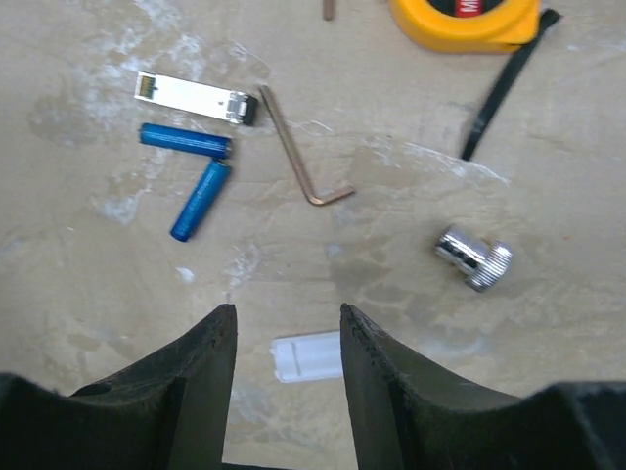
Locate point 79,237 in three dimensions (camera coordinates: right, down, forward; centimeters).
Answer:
(-12.2, 0.1, 21.5)

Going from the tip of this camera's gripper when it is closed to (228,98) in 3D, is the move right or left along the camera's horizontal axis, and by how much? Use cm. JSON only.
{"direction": "left", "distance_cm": 2.8}

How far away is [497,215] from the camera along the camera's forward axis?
196 mm

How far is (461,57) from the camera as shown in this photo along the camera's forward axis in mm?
186

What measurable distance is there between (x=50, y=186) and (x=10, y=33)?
0.248 ft

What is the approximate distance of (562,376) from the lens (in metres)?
0.206

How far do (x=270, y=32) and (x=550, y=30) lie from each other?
0.389 feet

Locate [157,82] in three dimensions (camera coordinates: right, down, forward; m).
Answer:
(-0.071, -0.069, 0.190)

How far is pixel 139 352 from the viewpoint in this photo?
0.224 meters

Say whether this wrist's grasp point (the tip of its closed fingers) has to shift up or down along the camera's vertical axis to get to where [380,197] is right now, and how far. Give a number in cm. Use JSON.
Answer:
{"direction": "up", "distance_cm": 4.6}

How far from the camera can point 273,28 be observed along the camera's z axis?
19.0cm

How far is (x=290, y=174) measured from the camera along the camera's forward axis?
201 millimetres

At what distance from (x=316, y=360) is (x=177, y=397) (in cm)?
15.4

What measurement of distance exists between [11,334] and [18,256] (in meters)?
0.047

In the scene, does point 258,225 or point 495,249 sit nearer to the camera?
point 495,249

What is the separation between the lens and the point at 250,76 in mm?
194

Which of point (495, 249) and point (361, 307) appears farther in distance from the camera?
point (361, 307)

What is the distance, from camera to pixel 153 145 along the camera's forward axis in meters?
0.198

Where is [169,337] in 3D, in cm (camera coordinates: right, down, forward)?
(-7.6, 5.4, 22.1)

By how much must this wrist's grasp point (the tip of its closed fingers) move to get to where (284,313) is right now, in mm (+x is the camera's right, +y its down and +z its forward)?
(-6, 11, 65)

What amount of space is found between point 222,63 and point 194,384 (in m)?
0.160

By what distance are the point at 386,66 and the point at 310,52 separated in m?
0.034

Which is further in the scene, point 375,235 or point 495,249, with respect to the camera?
point 375,235

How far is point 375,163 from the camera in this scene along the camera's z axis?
0.196m

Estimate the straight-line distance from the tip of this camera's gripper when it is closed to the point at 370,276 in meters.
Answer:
0.069
